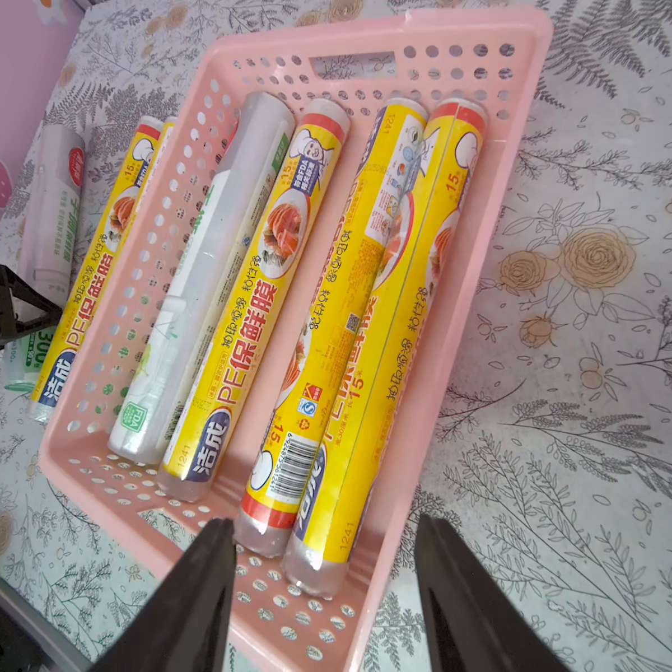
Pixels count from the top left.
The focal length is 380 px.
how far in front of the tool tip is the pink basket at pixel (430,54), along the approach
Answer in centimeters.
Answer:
about 22.9 centimeters
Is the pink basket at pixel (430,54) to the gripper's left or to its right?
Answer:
right
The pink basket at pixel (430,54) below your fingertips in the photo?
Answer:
no
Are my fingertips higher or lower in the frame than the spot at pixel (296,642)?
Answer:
higher
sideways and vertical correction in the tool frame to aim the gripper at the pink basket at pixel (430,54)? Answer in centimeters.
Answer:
right 6.8 centimeters, then up 12.7 centimeters
